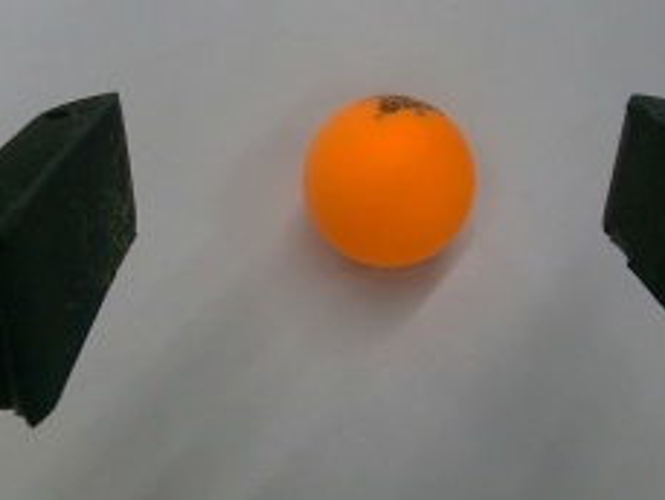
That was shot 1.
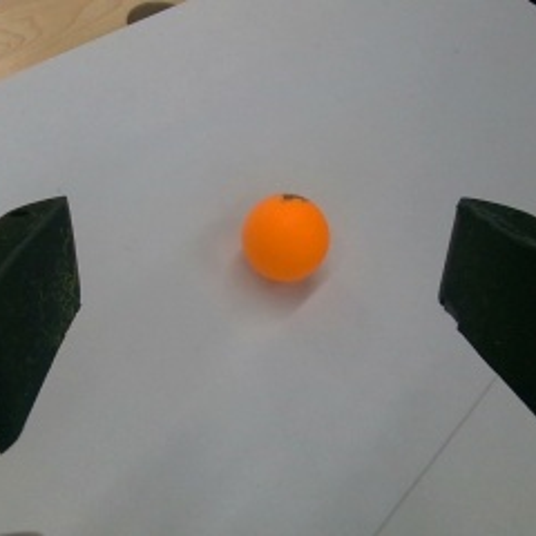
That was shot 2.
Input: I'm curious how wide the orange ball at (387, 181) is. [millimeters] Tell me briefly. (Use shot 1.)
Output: Around 38 mm, I'd say.
